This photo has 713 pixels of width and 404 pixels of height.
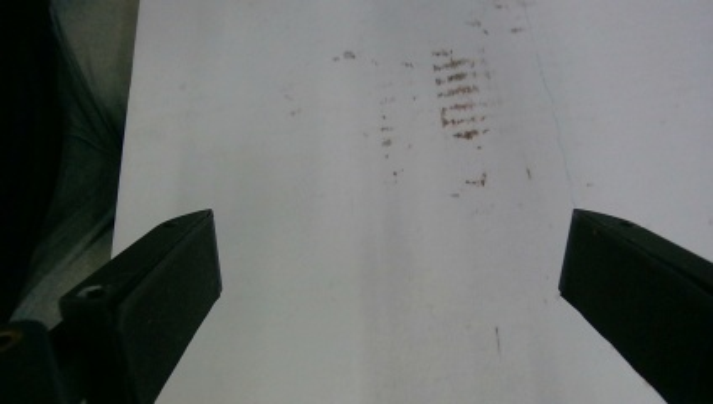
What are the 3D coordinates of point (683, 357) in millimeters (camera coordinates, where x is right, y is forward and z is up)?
(58, 65, -28)

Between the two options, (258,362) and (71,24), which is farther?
(71,24)

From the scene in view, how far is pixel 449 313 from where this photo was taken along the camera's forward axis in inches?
8.59

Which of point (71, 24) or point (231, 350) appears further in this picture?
point (71, 24)

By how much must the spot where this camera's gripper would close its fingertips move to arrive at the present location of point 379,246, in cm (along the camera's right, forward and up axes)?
(0.6, 11.8, -2.2)

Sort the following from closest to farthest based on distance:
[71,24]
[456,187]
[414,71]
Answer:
[456,187] < [414,71] < [71,24]

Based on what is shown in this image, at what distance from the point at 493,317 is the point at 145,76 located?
0.292m

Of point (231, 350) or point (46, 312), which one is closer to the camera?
point (231, 350)

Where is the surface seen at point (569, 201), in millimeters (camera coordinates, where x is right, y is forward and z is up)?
(137, 234, 0)

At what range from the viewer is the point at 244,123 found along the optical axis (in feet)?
0.840

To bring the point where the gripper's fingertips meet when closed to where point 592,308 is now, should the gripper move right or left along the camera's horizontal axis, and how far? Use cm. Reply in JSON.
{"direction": "right", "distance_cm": 4.8}

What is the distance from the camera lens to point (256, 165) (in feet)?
0.812

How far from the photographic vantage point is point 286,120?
0.256m

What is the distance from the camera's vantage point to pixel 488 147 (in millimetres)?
246

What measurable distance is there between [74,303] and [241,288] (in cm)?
17.5

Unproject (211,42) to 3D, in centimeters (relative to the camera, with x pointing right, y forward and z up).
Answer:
(-10.9, 27.5, 12.0)

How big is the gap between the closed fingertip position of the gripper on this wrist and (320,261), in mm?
125

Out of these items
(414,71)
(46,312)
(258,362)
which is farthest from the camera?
(46,312)

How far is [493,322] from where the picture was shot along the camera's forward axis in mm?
216

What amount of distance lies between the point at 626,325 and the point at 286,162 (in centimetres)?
20.7

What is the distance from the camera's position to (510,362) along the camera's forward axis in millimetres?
210

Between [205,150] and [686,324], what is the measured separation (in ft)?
0.834

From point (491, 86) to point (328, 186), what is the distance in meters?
0.135

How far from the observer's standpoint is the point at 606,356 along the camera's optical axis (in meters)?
0.209

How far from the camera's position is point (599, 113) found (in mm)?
250

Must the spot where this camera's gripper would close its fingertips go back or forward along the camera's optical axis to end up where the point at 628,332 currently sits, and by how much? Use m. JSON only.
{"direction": "back", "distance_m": 0.036}

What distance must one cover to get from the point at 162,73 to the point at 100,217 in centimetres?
19.5
